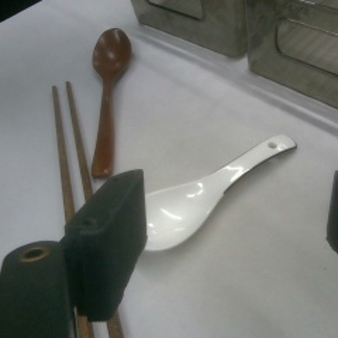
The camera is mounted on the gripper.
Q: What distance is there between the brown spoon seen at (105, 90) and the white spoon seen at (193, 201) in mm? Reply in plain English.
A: About 152 mm, straight-line.
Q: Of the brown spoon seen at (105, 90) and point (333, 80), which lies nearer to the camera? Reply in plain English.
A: Should be point (333, 80).
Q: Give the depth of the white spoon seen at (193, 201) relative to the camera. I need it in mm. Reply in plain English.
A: It's roughly 199 mm from the lens.
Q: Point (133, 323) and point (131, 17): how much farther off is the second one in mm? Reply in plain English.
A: Just about 194 mm.
